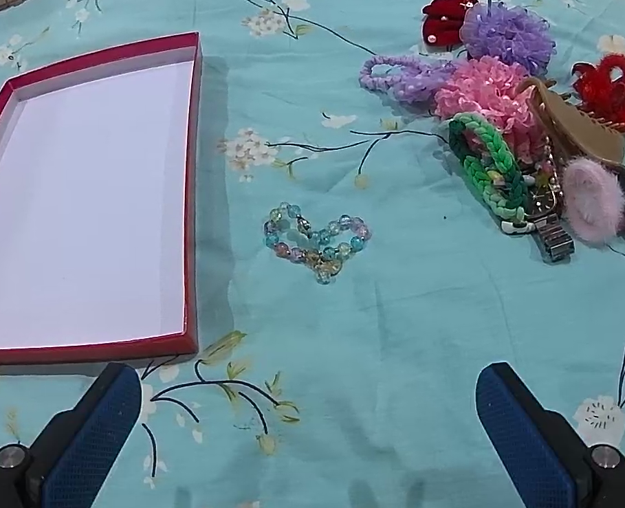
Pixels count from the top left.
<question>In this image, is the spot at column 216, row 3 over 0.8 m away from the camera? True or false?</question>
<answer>False</answer>
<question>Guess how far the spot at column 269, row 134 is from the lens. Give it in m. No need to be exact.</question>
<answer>Roughly 0.32 m</answer>
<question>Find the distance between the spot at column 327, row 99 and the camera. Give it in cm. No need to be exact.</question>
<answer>Roughly 34 cm</answer>
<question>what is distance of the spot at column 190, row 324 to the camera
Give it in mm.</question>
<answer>Roughly 210 mm</answer>
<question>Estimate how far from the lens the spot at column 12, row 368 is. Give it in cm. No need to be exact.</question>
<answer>Roughly 21 cm</answer>
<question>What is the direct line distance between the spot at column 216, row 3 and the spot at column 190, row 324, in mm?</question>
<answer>Roughly 353 mm</answer>
